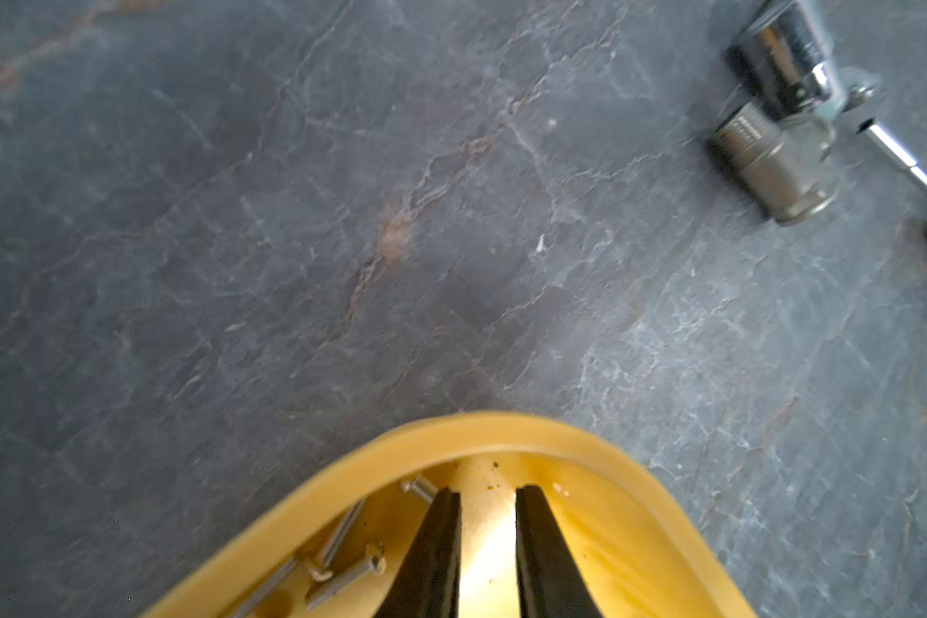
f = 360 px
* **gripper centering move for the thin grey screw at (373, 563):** 1.3 inches to the left and 0.9 inches down
